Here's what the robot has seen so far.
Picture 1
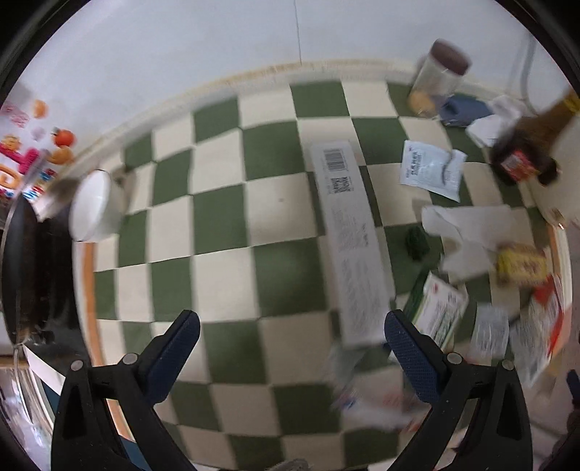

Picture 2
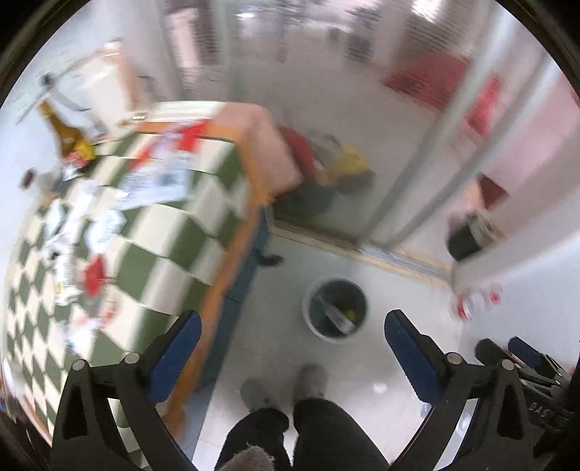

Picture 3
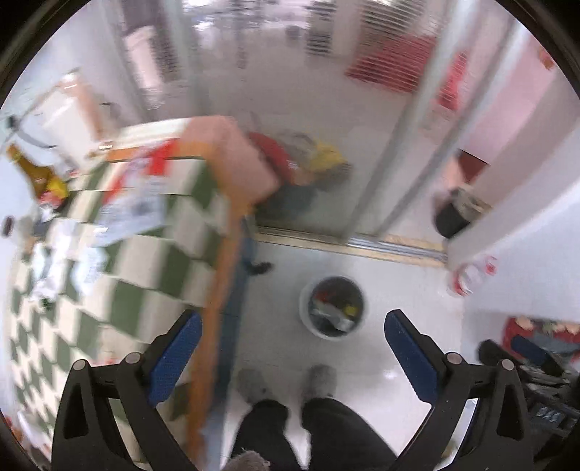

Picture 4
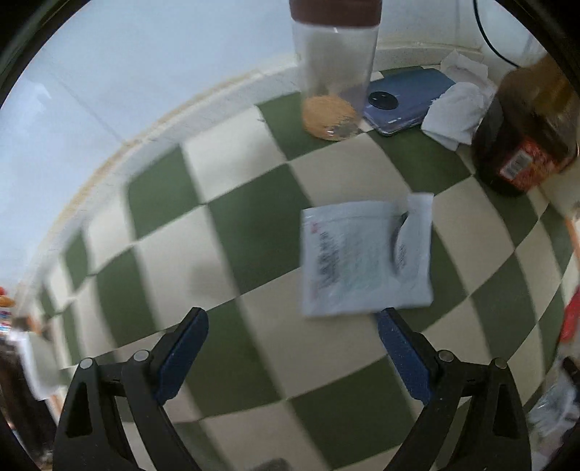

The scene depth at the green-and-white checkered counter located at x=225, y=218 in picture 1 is 26 centimeters.
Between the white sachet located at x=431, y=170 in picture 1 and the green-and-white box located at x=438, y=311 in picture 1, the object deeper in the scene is the white sachet.
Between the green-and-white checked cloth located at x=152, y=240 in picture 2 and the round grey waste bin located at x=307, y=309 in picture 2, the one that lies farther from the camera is the round grey waste bin.
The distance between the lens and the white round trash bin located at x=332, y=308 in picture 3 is 87 centimeters.
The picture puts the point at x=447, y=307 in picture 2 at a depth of 100 centimeters.
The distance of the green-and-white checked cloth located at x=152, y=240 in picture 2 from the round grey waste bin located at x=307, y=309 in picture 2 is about 60 centimeters.
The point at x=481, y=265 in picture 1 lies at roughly 23 centimeters from the camera.
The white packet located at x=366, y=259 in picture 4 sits 13 centimeters from the camera.
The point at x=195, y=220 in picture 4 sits 15 centimeters from the camera.
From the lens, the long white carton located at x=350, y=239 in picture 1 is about 25 centimeters away.
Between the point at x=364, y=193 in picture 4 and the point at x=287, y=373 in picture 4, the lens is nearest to the point at x=287, y=373 in picture 4.
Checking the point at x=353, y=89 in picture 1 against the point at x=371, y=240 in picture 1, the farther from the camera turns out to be the point at x=353, y=89 in picture 1.
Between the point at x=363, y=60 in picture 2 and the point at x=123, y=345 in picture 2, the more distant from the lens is the point at x=363, y=60 in picture 2.
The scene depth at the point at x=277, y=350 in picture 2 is 92 centimeters.
